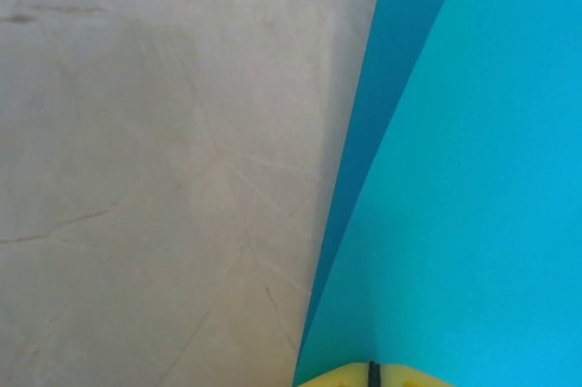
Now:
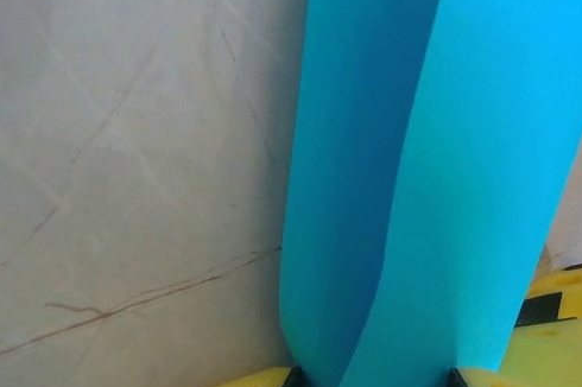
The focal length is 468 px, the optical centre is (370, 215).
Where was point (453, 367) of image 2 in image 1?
on the gripper
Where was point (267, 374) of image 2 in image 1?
on the gripper
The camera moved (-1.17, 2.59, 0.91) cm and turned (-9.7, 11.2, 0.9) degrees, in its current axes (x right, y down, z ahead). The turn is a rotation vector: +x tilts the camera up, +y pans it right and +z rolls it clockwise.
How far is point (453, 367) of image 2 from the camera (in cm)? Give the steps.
Match in image 1: it moves with the camera, so can't triangulate
Estimated depth ≈ 8.9 cm
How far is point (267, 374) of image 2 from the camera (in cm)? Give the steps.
Match in image 1: it moves with the camera, so can't triangulate
Estimated depth ≈ 8.4 cm
